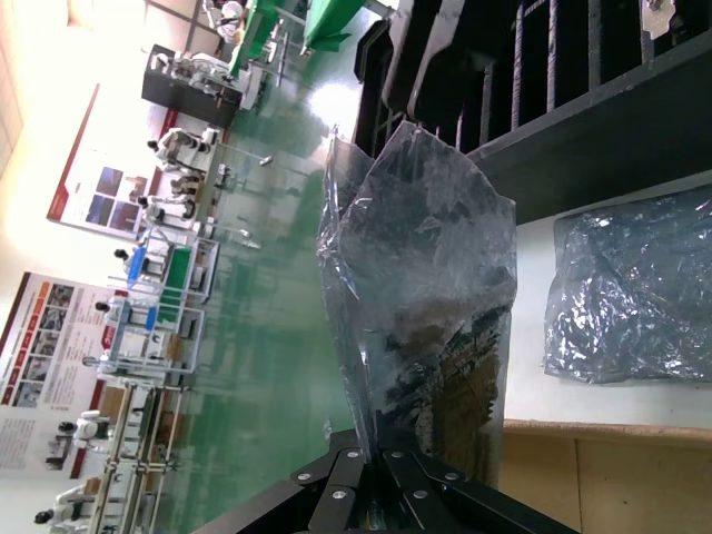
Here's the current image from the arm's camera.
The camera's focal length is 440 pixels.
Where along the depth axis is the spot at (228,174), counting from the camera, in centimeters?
723.6 cm.
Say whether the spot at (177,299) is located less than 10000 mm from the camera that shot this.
Yes.
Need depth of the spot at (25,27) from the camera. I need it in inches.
222.3 in.
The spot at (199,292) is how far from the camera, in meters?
6.303 m.
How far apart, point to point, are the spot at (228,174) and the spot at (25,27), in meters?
3.161 m.
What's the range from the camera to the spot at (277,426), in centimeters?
316.4 cm.
